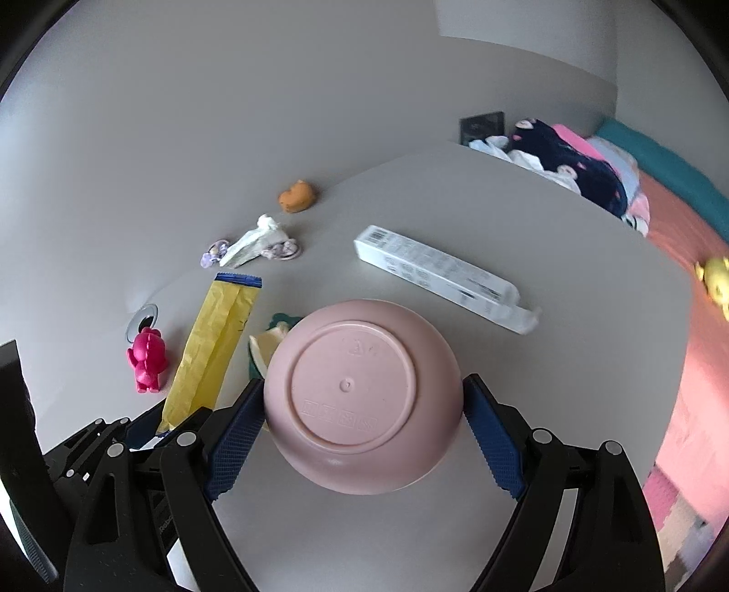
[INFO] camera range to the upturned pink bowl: 0.094 m
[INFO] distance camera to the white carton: 0.199 m
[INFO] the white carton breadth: 0.032 m
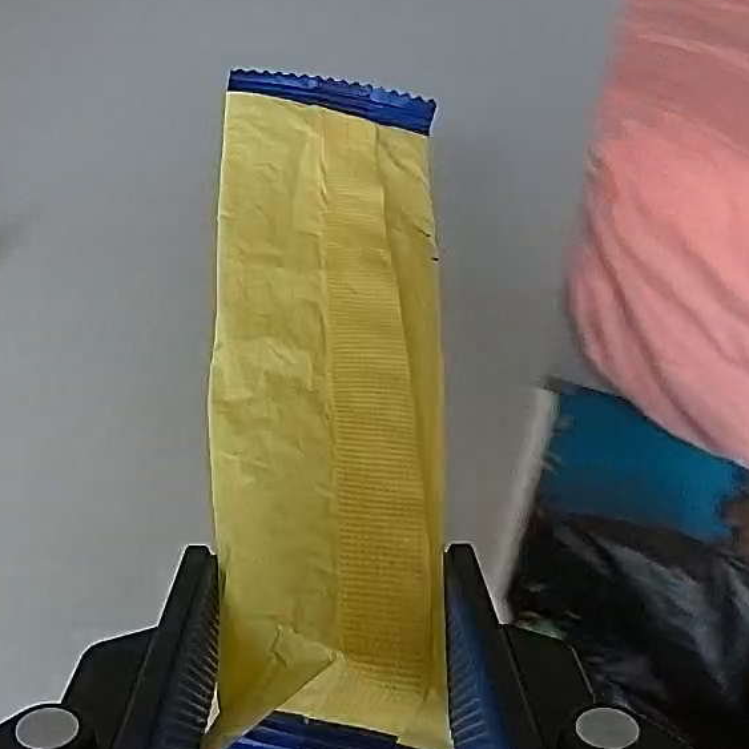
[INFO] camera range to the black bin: 0.669 m
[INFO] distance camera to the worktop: 0.214 m
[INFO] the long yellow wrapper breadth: 0.036 m
